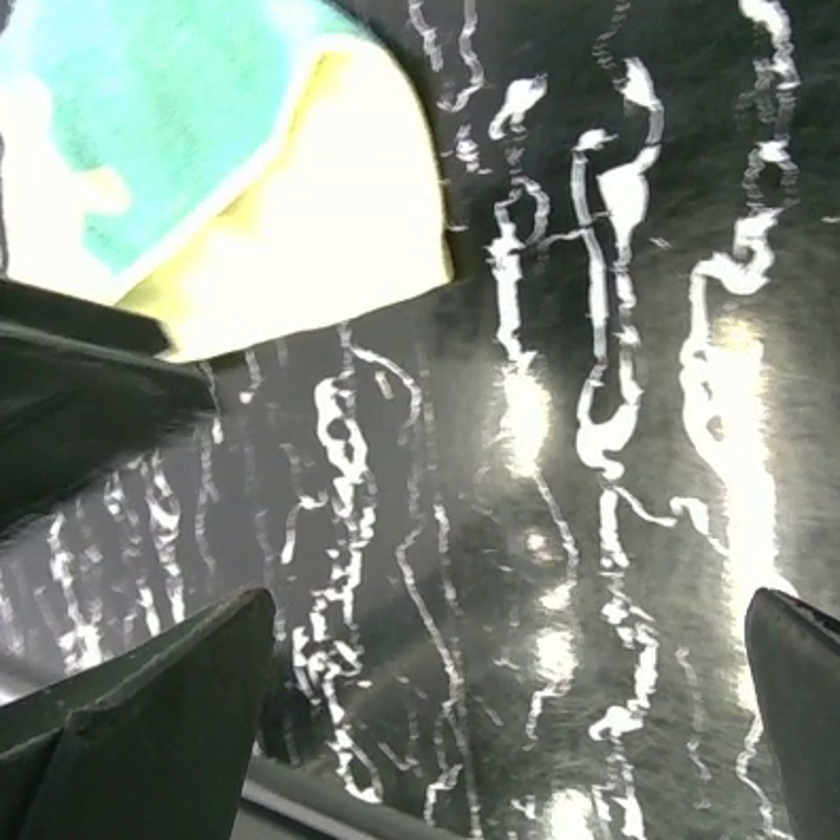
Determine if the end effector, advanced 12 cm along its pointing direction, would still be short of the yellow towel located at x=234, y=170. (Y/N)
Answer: Y
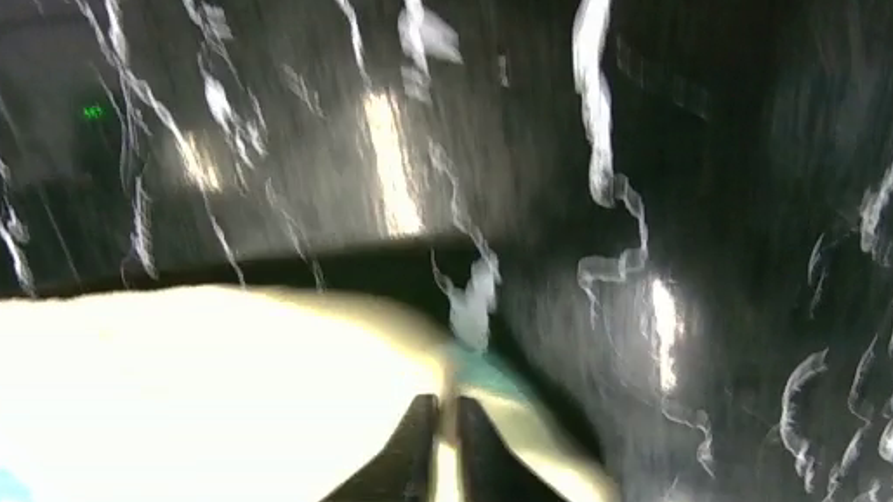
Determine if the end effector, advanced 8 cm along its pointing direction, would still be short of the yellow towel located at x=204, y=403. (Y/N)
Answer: N
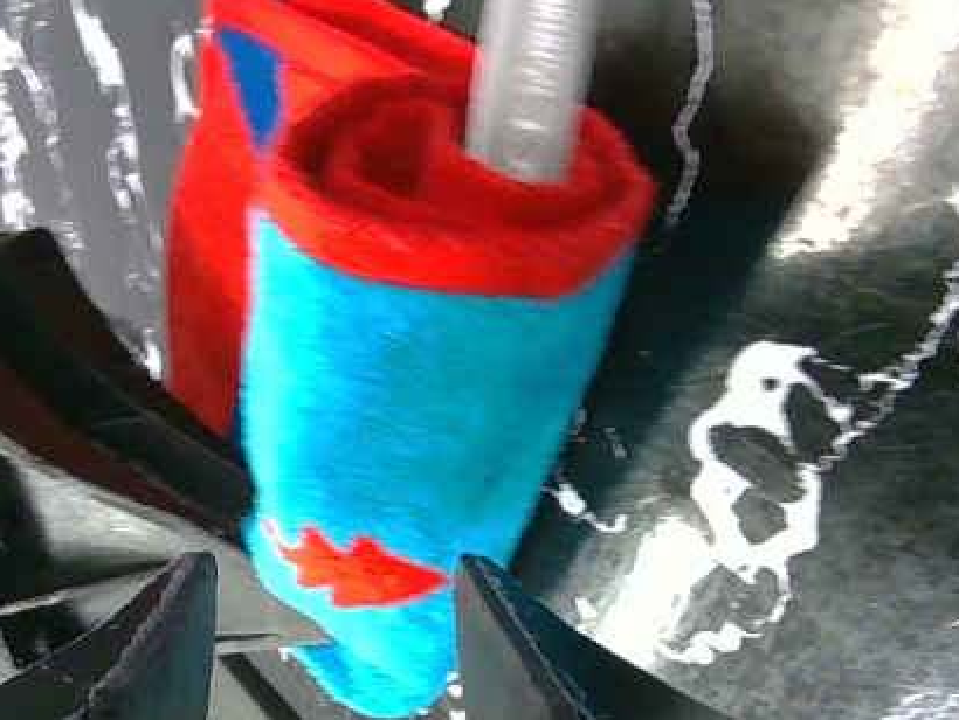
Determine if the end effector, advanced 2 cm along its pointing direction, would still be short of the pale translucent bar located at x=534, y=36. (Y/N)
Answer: Y
